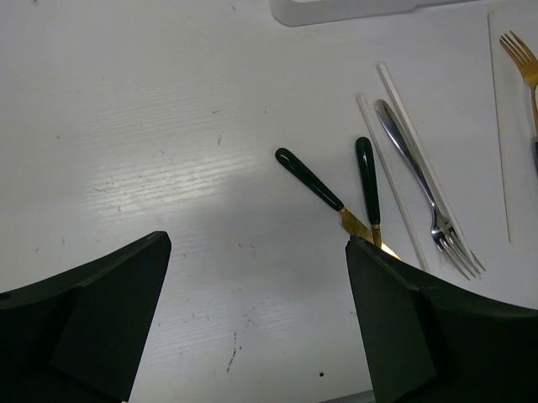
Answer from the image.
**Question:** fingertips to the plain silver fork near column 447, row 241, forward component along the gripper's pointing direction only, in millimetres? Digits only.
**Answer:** 100

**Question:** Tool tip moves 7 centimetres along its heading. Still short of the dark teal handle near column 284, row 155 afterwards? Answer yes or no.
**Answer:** Yes

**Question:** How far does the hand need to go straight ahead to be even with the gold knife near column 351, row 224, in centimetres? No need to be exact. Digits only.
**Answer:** 11

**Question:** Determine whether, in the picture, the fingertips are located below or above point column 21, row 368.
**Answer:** Above

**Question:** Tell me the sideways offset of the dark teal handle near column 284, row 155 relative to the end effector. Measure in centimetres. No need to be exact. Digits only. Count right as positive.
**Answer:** 2

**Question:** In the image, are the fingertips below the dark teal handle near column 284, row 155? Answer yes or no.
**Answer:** Yes

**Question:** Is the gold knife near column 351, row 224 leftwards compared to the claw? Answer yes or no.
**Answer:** No

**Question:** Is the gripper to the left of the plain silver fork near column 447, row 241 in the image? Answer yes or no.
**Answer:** Yes

